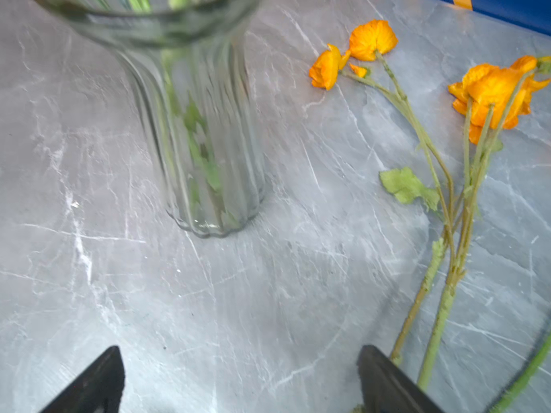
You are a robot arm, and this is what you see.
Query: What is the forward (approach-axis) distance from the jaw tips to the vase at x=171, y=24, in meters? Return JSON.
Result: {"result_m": 0.034}
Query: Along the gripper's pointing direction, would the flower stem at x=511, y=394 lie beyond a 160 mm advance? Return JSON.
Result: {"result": false}
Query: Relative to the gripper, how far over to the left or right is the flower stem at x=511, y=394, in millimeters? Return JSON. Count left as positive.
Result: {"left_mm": -222}
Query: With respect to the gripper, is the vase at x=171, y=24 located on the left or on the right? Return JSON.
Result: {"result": "left"}
